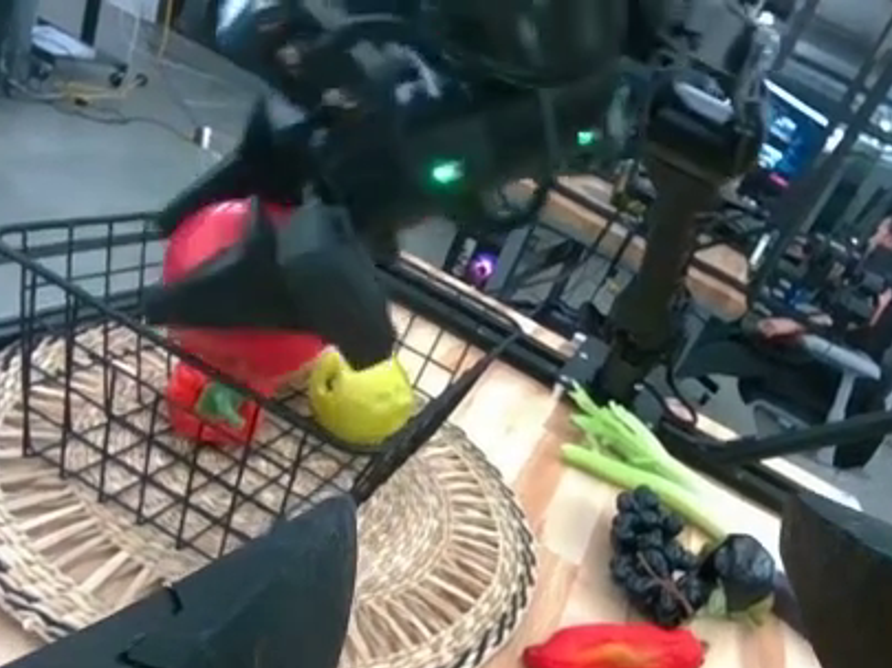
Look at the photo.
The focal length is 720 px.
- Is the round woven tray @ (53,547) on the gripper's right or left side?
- Left.
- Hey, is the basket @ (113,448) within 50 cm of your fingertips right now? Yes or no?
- Yes.
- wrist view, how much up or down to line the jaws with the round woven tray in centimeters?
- Down by 13.3 cm.
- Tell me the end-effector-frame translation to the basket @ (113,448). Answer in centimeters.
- Left by 24.8 cm / down by 11.6 cm / forward by 29.6 cm.
